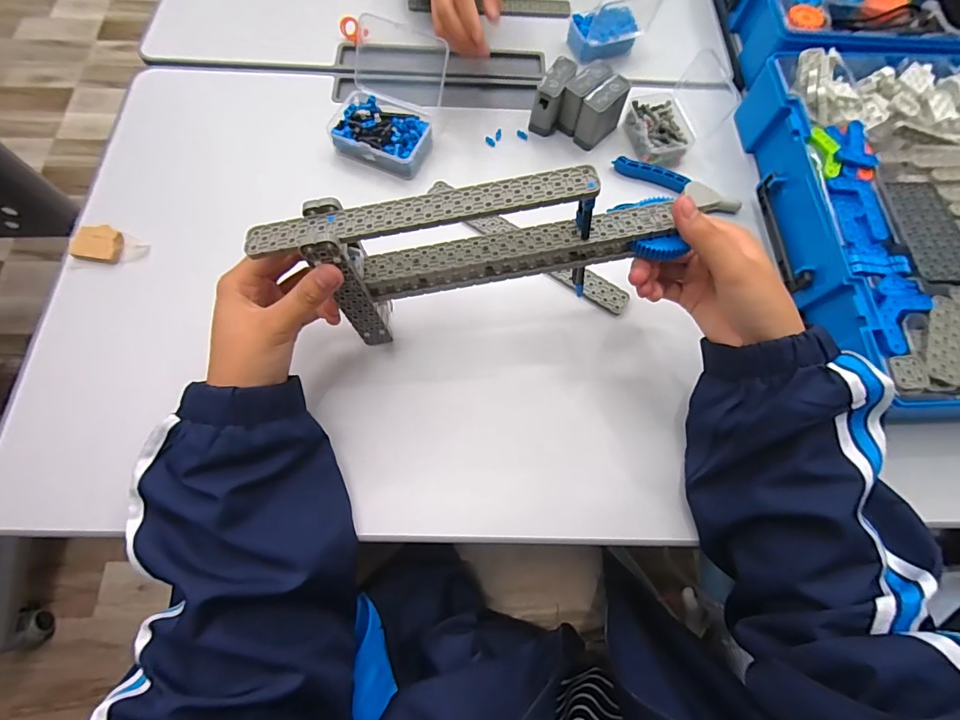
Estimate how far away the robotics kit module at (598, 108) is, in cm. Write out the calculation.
Opposite edges: (614, 75), (587, 150)
Physical size ≈ 8.4 cm
Size in the image = √((614 - 587)² + (150 - 75)²) = 80 px
Focal length ≈ 440 px
Depth = focal length × physical size / size in the image = 440 × 8.4 / 80 = 46.2 cm
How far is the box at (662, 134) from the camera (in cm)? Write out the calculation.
Opposite edges: (664, 93), (664, 166)
Physical size ≈ 7.9 cm
Size in the image = 166 - 93 = 73 px
Depth = focal length × physical size / size in the image = 440 × 7.9 / 73 = 47.6 cm
